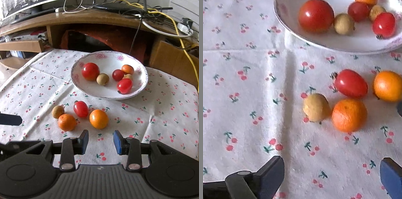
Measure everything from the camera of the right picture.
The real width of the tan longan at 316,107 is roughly 0.9 inches.
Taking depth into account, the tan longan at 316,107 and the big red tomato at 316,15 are 4.4 inches apart.
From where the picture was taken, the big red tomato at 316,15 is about 9.7 inches away.
